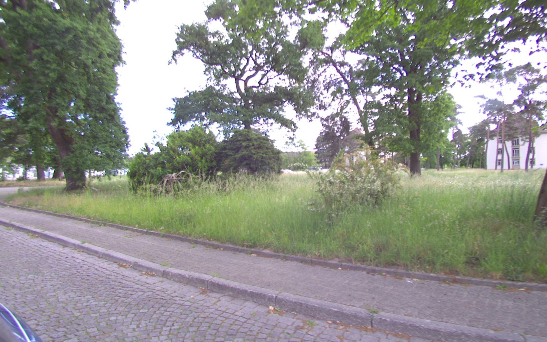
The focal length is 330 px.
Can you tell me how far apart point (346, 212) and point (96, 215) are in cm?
745

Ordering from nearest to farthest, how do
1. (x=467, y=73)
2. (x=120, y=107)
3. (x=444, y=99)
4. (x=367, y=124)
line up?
(x=467, y=73) < (x=120, y=107) < (x=444, y=99) < (x=367, y=124)

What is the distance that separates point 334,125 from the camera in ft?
128

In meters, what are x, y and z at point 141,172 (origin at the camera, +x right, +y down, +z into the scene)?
(-6.52, 0.05, 16.30)

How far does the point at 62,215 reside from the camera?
1089 cm

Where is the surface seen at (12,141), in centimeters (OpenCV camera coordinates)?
(-3178, -356, 4046)

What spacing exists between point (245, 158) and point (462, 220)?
34.7 feet

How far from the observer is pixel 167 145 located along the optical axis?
16709 mm

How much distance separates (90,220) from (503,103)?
68132 mm

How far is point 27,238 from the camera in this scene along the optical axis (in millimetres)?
7879

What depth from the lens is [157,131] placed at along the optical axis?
1548cm

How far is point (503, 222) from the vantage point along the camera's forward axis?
5.45 meters

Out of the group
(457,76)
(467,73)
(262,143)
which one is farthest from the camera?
(262,143)

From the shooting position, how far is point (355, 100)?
110 ft

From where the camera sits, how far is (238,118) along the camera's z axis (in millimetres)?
19417

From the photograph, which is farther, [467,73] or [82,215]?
[82,215]

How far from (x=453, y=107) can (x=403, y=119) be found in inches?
269

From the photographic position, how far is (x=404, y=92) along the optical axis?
2988 cm

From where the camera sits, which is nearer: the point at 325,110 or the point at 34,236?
the point at 34,236

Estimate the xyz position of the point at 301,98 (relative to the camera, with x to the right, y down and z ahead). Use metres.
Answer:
(2.06, -5.08, 23.45)

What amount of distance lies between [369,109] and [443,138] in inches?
361

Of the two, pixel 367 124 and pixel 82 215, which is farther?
pixel 367 124

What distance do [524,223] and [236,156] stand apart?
38.2 feet
